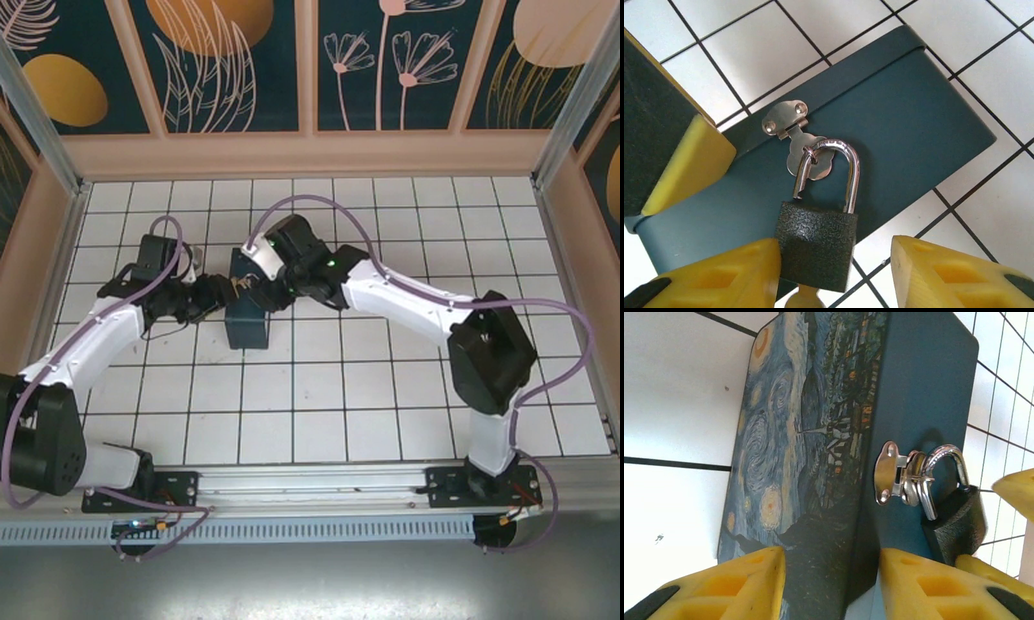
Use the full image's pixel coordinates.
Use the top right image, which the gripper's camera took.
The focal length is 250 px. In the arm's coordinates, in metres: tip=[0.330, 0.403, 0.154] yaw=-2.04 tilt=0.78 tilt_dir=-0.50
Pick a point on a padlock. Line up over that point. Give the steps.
Padlock: pixel (817, 240)
Spot straight below the gripper: (834, 250)
Error right in the picture ≈ -0.006 m
Error up in the picture ≈ 0.004 m
Picture right, in the arm's axes = (cos(yaw), sin(yaw)) = (cos(-2.04), sin(-2.04)) = (-0.452, -0.892)
Picture up, in the arm's axes = (-sin(yaw), cos(yaw)) = (0.892, -0.452)
Move = error right × picture right + error up × picture up = -0.006 × (-0.452, -0.892) + 0.004 × (0.892, -0.452) = (0.006, 0.004) m
Target = tip + move = (0.330, 0.403) + (0.006, 0.004) = (0.336, 0.407) m
Length of the move = √(0.006² + 0.004²) = 0.007 m
Lined up to begin with (within 0.02 m)? 0.007 < 0.02, so yes
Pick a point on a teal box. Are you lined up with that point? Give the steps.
Teal box: pixel (900, 122)
Spot straight below the gripper: (834, 250)
Error right in the picture ≈ 0.032 m
Error up in the picture ≈ 0.054 m
Picture right, in the arm's axes = (cos(yaw), sin(yaw)) = (cos(-2.04), sin(-2.04)) = (-0.452, -0.892)
Picture up, in the arm's axes = (-sin(yaw), cos(yaw)) = (0.892, -0.452)
Move = error right × picture right + error up × picture up = 0.032 × (-0.452, -0.892) + 0.054 × (0.892, -0.452) = (0.034, -0.053) m
Target = tip + move = (0.330, 0.403) + (0.034, -0.053) = (0.364, 0.350) m
Length of the move = √(0.034² + (-0.053)²) = 0.063 m
Lined up (within 0.02 m)? 0.063 ≥ 0.02, so no
